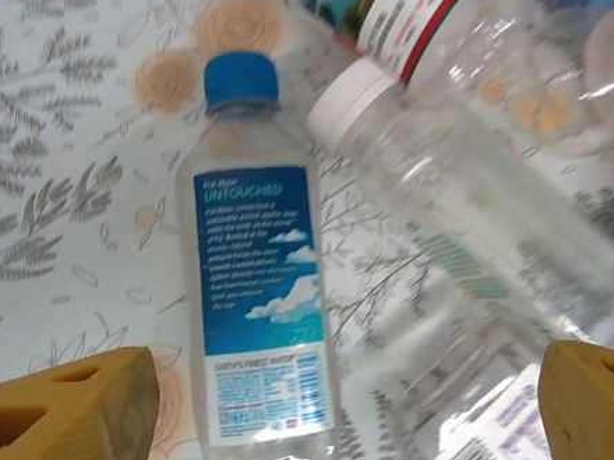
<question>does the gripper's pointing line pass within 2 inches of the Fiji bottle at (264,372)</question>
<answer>no</answer>
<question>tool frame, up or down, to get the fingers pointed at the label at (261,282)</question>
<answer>It's down.</answer>
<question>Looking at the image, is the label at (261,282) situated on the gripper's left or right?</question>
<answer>Hmm, left.</answer>
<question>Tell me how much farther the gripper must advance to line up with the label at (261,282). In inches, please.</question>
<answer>3.1 inches more.</answer>
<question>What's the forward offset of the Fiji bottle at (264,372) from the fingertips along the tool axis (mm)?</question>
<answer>61 millimeters forward.</answer>
